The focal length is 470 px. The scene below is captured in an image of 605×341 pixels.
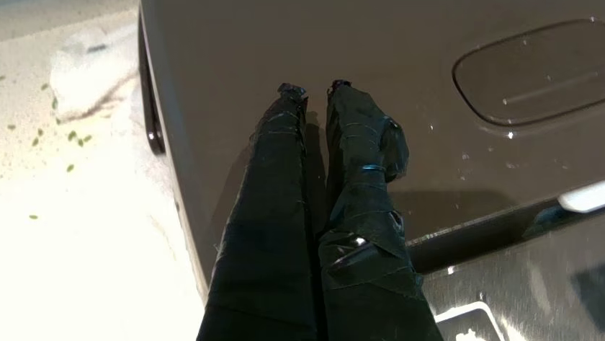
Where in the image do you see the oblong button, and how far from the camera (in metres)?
(551,71), 0.197 metres

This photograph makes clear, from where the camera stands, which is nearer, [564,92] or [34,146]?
[564,92]

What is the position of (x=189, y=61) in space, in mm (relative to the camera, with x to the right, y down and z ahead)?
(-52, -49, 209)

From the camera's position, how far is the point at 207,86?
20.1 centimetres

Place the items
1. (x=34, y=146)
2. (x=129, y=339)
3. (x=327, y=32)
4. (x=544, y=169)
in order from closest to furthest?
(x=544, y=169)
(x=327, y=32)
(x=129, y=339)
(x=34, y=146)

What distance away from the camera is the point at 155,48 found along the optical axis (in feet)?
0.703

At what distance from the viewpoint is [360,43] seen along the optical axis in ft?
0.681

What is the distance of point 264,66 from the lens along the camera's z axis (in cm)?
20.4

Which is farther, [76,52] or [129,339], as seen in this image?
[76,52]

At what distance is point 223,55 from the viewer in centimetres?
20.9

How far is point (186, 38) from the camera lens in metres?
0.215

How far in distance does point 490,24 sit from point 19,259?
0.376 meters

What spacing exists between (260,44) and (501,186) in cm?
11.4

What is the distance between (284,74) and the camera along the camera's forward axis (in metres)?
0.200

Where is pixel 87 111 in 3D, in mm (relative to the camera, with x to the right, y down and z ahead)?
(-209, -57, 440)

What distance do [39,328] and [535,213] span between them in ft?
1.117

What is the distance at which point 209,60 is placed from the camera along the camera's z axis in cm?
20.8

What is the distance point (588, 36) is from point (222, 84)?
0.149m
